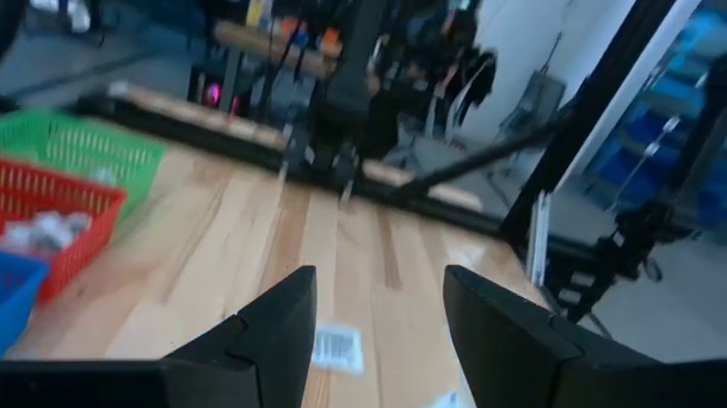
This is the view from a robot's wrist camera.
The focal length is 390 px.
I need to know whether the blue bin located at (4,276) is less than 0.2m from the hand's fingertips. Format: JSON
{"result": false}
